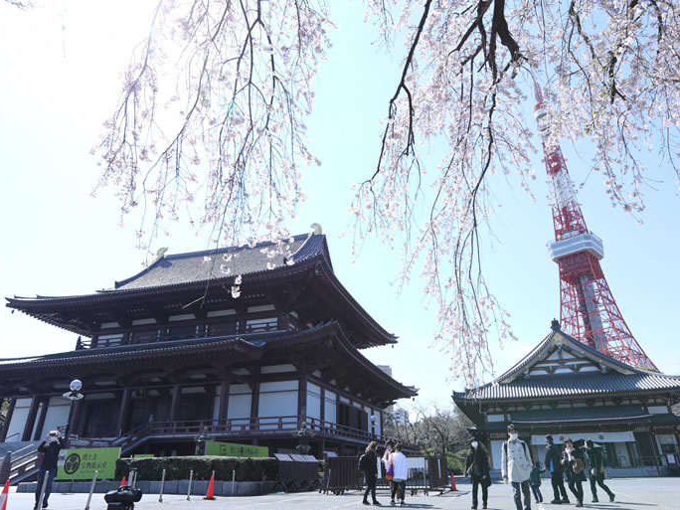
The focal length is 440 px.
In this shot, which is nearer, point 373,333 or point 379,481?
point 379,481

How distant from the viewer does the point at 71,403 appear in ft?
65.1

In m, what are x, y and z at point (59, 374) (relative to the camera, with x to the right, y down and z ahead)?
(-12.19, 5.18, 18.90)

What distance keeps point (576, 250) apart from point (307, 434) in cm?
4637

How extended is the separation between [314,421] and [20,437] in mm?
13715

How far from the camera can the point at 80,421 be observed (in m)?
19.3

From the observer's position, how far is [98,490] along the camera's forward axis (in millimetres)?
11964

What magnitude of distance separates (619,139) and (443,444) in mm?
37550

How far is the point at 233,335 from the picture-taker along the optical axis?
1918 cm

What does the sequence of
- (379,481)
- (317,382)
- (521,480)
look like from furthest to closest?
(317,382), (379,481), (521,480)

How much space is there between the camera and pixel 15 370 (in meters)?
18.8

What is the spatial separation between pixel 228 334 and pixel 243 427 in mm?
4547

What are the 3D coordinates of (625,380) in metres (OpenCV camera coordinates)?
(15.41, 6.77, 23.52)

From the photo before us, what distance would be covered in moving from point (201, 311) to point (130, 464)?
8876mm

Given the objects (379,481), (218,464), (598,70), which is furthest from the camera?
(379,481)

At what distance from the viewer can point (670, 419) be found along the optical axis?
847 inches

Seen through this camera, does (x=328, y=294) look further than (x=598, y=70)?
Yes

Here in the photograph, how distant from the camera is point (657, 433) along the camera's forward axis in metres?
22.0

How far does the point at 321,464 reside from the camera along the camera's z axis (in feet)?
50.7

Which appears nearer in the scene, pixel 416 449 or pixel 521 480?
pixel 521 480

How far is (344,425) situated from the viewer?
20482mm

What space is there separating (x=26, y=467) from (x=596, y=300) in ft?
172

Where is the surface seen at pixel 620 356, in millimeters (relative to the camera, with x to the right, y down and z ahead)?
(28941, 10471, 44944)
